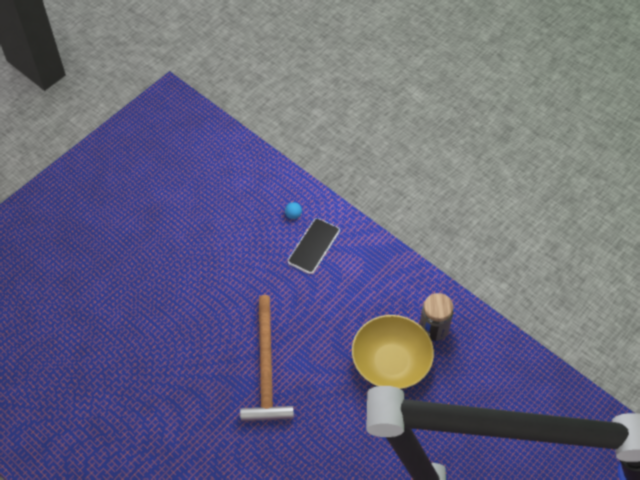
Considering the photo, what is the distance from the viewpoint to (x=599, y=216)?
343.4cm

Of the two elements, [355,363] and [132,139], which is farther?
[132,139]

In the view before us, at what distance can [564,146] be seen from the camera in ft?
11.771

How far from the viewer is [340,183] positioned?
3.500 m

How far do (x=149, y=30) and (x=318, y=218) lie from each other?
1.745 metres

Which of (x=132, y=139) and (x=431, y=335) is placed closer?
(x=431, y=335)

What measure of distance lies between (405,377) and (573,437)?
21.67 inches

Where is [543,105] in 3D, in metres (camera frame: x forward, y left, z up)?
(3.684, -0.803, 0.483)

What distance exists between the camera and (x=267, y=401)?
215.6cm

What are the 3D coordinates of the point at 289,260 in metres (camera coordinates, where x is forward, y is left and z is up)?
(2.358, 0.070, -0.047)

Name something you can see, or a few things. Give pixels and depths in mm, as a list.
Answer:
- hammer [266,373]: 2190 mm
- bowl [392,351]: 2242 mm

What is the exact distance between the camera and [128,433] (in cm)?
214.4

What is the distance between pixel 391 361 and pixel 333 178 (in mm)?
1371

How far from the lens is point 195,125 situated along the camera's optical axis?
8.441 feet

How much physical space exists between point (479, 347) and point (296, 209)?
52.9 centimetres

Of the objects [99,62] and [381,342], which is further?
[99,62]

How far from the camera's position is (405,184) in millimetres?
3499

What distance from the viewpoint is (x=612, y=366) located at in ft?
10.320
